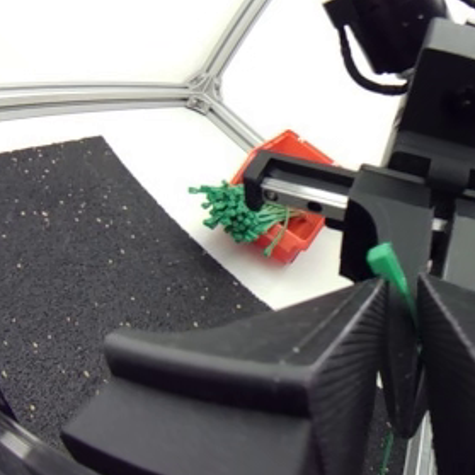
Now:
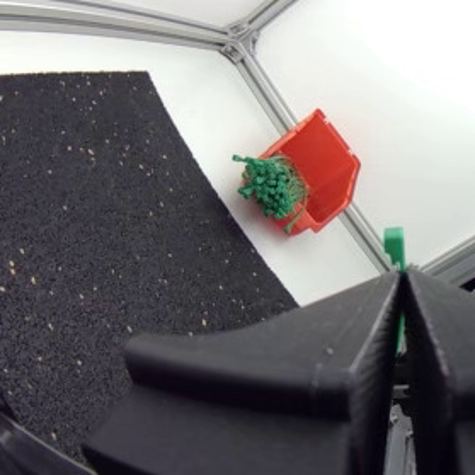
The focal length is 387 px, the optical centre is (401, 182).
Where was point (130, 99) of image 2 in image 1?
[84, 162]
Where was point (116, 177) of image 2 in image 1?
[72, 233]
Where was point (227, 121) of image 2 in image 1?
[198, 166]
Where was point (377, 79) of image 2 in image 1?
[344, 84]
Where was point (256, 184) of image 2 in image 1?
[217, 211]
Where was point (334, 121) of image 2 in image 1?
[311, 139]
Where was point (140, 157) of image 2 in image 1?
[97, 211]
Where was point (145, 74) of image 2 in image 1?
[99, 138]
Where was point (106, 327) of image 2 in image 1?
[61, 373]
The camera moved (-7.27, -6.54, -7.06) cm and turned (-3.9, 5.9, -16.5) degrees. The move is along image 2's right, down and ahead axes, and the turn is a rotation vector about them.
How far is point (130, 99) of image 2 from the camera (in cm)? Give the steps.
Same point in image 1: (84, 162)
Lens distortion: too large to triangulate
Estimated depth: about 40.3 cm
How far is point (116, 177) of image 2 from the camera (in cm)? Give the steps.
Same point in image 1: (72, 233)
Lens distortion: too large to triangulate
Estimated depth: about 33.0 cm
